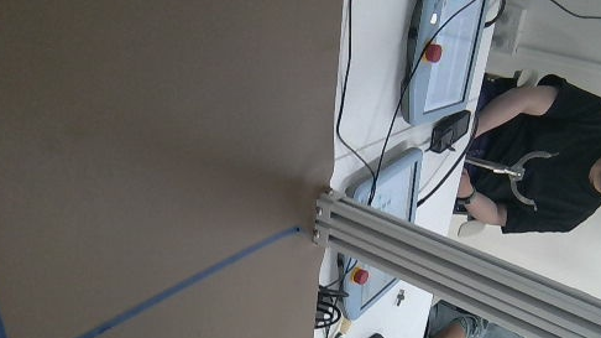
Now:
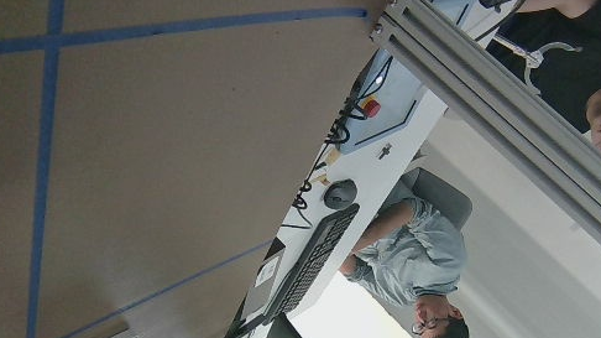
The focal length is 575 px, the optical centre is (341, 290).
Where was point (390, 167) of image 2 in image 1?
[413, 307]
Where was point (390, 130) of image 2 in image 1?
[392, 282]
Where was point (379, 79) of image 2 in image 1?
hidden
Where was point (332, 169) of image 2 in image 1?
[350, 334]
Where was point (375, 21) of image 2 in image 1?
[312, 229]
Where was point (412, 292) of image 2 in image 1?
out of view
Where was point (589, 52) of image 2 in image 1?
[571, 136]
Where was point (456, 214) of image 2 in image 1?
hidden
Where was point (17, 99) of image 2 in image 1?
out of view
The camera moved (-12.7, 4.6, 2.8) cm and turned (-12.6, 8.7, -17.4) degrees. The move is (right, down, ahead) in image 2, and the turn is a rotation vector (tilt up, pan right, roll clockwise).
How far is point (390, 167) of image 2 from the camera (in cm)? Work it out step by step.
Same point in image 1: (413, 307)
Lens distortion: small
Corrected for the turn = (413, 307) rotated by (12.6, -8.7, 17.4) degrees = (338, 189)
Disparity in x = 338 - 390 = -52 px
Pixels from centre = 338 - 341 = -3 px
Depth = (focal length * move right - pixels from centre * move ahead) / disparity = (575 * (-12.7) - (-3) * 2.8) / (-52) = (-7302.5 - (-8.4)) / (-52) = -7294.1 / (-52) = 140.3 cm
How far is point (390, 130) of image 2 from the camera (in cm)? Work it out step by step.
Same point in image 1: (392, 282)
Lens distortion: small
Corrected for the turn = (392, 282) rotated by (12.6, -8.7, 17.4) degrees = (325, 158)
Disparity in x = 325 - 390 = -65 px
Pixels from centre = 325 - 341 = -16 px
Depth = (focal length * move right - pixels from centre * move ahead) / disparity = (575 * (-12.7) - (-16) * 2.8) / (-65) = (-7302.5 - (-44.8)) / (-65) = -7257.7 / (-65) = 111.7 cm
